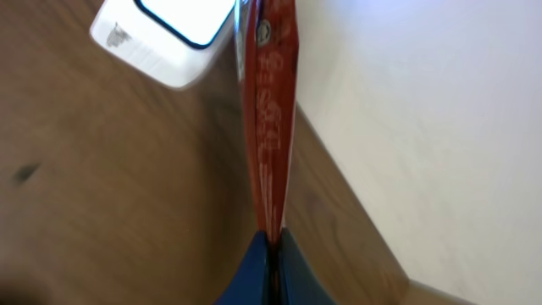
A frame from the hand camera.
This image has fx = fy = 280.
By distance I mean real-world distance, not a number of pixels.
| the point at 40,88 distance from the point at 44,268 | 5.9 in |
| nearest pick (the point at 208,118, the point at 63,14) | the point at 63,14 |
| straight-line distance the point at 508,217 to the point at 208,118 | 15.4 in |
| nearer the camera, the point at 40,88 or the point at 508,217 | the point at 40,88 |
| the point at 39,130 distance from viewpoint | 8.7 in |
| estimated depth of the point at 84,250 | 9.7 in |
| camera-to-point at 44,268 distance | 9.0 in |
